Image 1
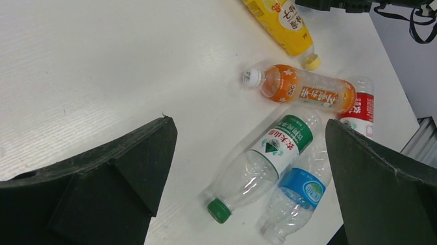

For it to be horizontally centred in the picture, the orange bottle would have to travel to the left.
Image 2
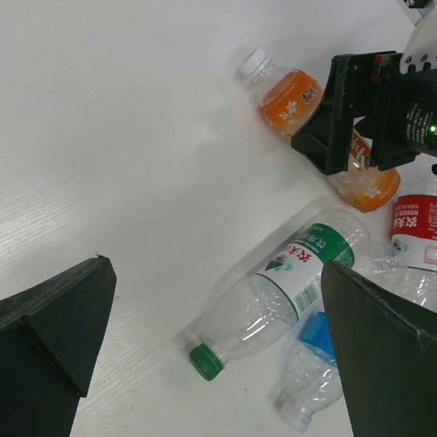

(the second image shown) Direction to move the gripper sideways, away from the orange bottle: left.
